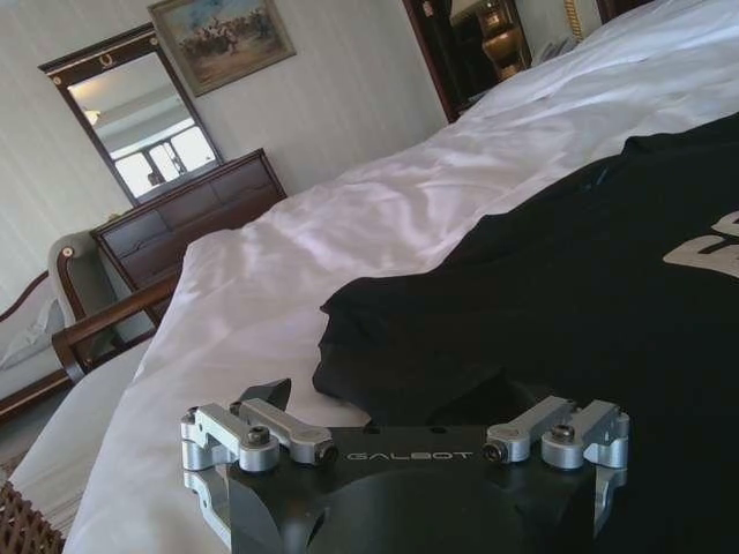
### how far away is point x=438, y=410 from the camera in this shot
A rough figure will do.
20 cm.

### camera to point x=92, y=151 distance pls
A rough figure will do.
299 cm.

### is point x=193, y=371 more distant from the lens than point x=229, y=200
Nope.

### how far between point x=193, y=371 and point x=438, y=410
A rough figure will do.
22 cm.

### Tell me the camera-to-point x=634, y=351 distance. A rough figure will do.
20 cm.

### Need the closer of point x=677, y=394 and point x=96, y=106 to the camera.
Point x=677, y=394.

